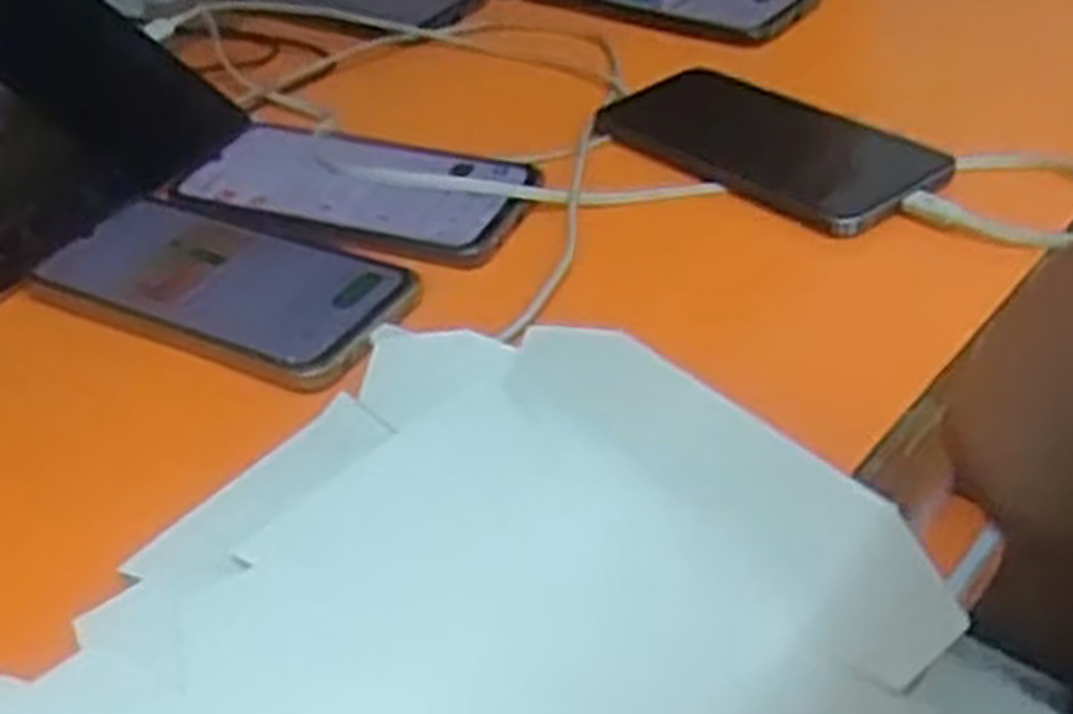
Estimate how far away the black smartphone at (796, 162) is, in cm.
58.4
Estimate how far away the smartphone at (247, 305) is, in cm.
53.5
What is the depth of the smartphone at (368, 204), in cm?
58.0
